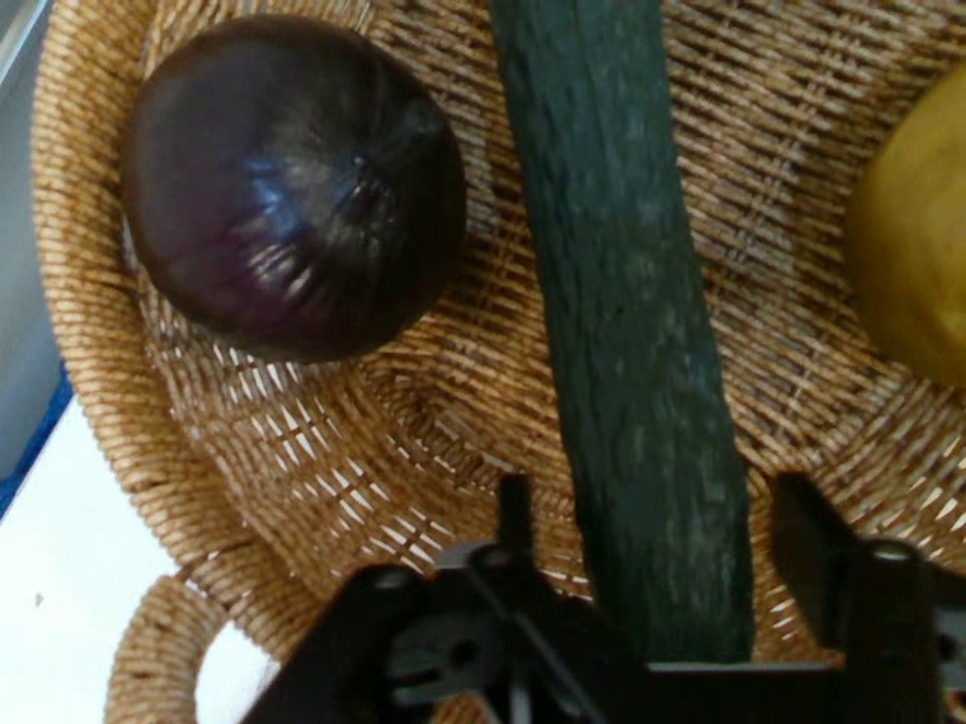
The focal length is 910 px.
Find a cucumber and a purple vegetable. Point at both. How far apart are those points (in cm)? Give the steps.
Cucumber: at (645, 421), depth ≈ 18.1 cm
Purple vegetable: at (293, 187), depth ≈ 19.1 cm
Gap across the image ≈ 8.7 cm
Depth gap = 19.1 − 18.1 = 1.0 cm
Straight-line distance = √(gap across the image² + depth gap²) = √(8.7² + 1.0²) = 8.8 cm
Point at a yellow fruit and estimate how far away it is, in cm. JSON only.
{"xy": [907, 207], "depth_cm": 19.6}
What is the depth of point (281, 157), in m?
0.19
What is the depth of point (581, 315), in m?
0.19
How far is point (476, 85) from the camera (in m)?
0.26
